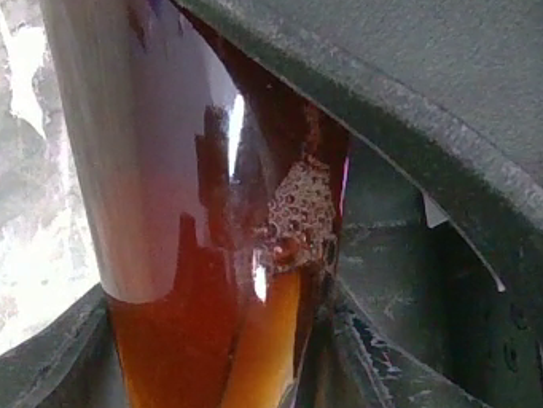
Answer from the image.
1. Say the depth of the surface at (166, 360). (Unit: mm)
115
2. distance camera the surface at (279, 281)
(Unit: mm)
113
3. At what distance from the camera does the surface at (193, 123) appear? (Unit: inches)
4.1
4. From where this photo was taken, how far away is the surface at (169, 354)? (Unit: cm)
11.4
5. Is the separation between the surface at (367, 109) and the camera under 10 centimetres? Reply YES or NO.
YES
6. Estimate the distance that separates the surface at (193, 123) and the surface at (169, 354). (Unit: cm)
3.9
